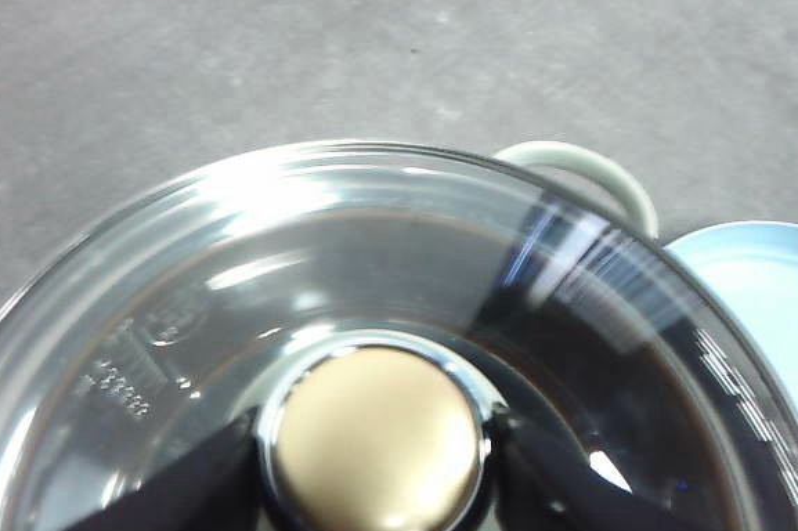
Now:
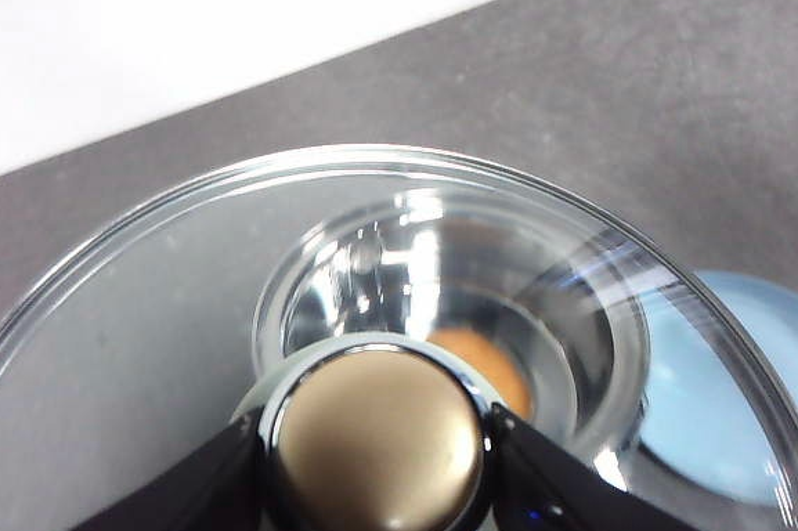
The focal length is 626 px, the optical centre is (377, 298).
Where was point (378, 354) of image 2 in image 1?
moved
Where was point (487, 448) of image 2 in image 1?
moved
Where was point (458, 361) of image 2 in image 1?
moved
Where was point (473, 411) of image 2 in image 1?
moved
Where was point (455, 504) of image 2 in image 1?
moved
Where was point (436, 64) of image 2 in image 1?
out of view
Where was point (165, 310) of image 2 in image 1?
out of view
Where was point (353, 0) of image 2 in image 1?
out of view
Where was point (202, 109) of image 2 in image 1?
out of view
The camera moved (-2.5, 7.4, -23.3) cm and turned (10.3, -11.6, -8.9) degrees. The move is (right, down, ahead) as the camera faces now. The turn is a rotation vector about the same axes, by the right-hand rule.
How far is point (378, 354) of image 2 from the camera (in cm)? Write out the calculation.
Match in image 1: it moved, so can't triangulate
Depth ≈ 11.4 cm
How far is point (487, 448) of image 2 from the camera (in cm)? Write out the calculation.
Match in image 1: it moved, so can't triangulate
Depth ≈ 11.5 cm
